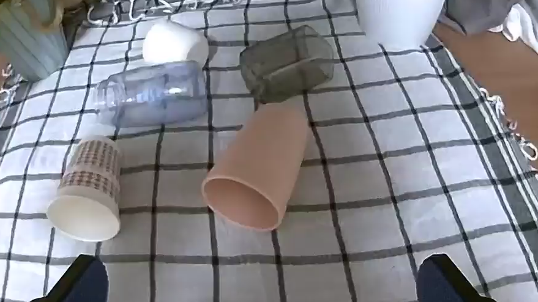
Not the length, the width: how wide is the pink cup seen at <250, 183>? Tell me briefly. Answer: 6.6 centimetres or so.
Compare the depth of the small white cup seen at <169, 42> and the pink cup seen at <250, 183>; which is closer to the camera? Tell me briefly. Answer: The pink cup, it seems.
Looking at this picture, how long is the pink cup seen at <250, 183>? Tell me briefly. Answer: Around 11.9 centimetres long.
